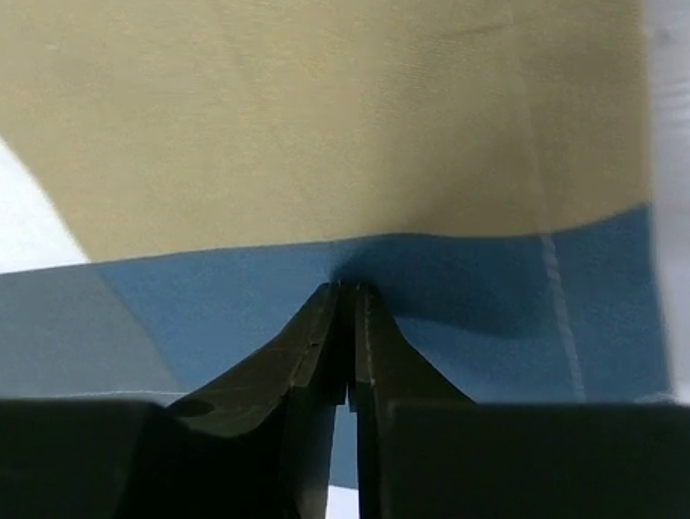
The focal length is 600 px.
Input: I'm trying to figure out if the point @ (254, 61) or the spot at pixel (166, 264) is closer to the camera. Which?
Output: The point @ (254, 61)
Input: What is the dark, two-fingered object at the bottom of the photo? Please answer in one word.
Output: Gripper
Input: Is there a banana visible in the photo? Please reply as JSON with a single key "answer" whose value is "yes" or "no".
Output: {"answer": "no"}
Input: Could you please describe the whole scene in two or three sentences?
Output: A dark gripper reaches in from the bottom of the view, over what looks like tan and blue fabric. The fabric has faint creases or seams and lies on a white surface. A greyish area is visible at the lower left.
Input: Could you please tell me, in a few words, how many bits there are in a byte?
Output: Eight bits
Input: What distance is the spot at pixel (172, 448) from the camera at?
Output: Roughly 3.6 cm
